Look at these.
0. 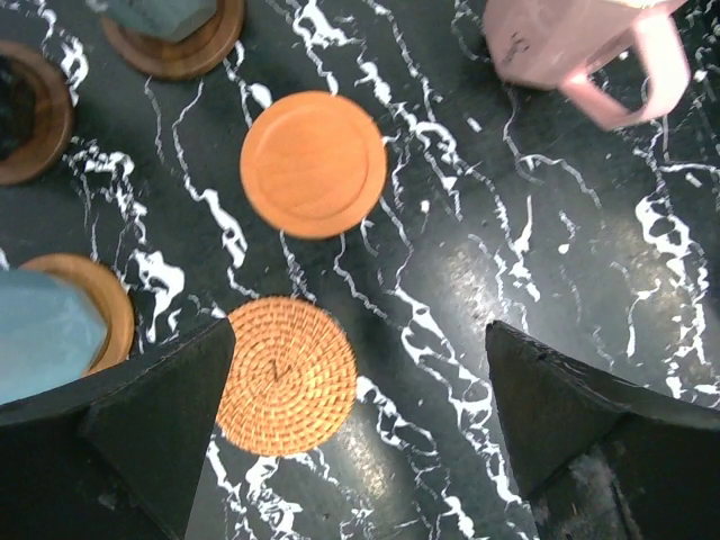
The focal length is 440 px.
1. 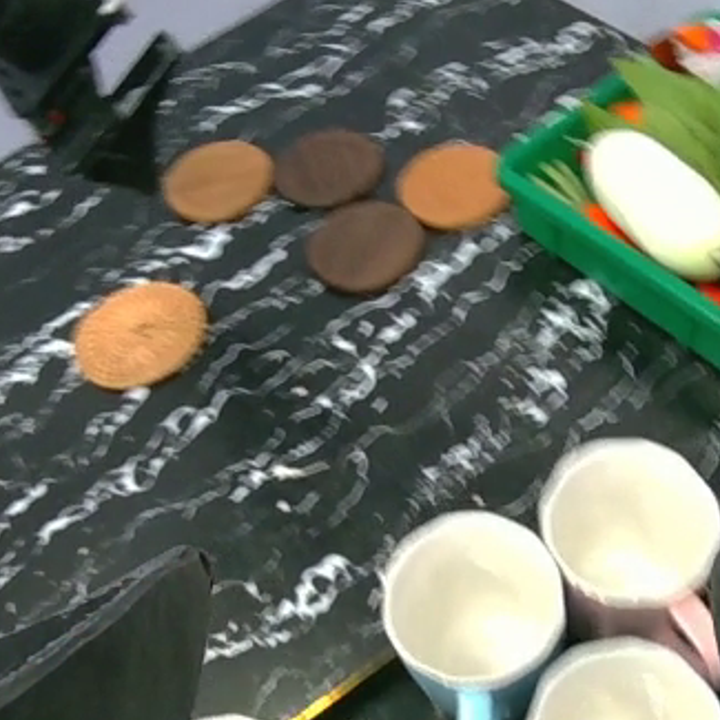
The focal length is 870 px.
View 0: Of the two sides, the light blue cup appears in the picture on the left.
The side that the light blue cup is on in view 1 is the right.
